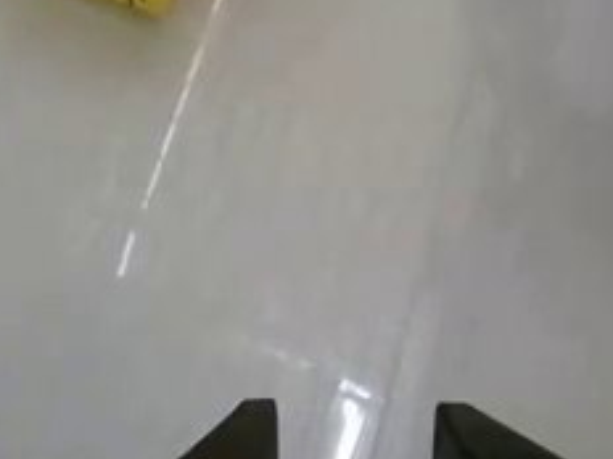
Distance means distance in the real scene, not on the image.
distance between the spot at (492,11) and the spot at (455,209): 11.8 centimeters
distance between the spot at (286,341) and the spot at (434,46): 17.9 centimeters
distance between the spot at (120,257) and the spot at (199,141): 7.0 centimeters
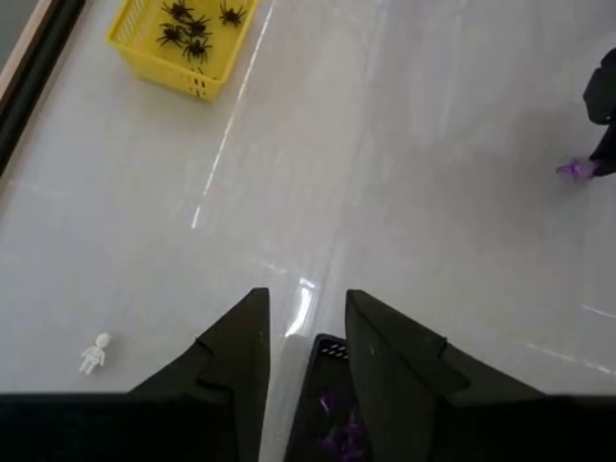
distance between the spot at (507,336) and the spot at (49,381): 43.7 centimeters
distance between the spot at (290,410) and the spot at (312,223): 17.6 centimeters
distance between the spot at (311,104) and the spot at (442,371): 41.7 centimeters
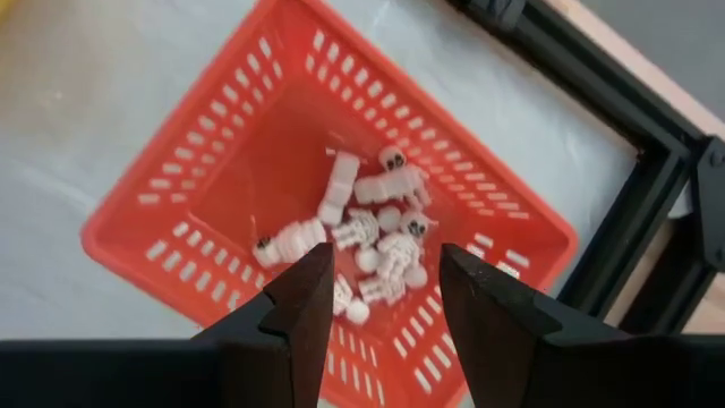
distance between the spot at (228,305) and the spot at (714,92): 30.5 centimeters
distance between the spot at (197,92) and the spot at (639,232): 23.7 centimeters
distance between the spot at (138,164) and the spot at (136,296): 9.1 centimeters
